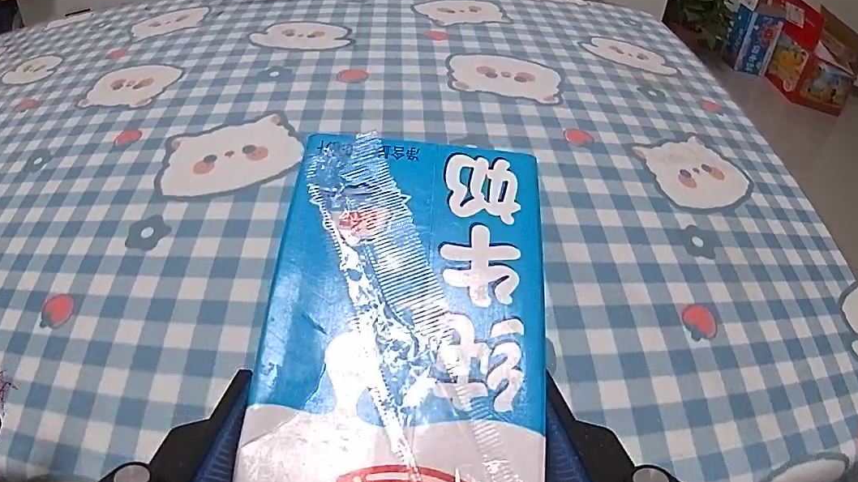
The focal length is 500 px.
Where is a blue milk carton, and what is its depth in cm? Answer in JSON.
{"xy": [395, 421], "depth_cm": 9.9}
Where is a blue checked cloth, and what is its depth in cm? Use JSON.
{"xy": [66, 235], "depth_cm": 27.5}
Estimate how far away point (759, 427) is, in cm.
19.5
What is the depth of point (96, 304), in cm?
24.0
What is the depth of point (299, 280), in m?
0.11
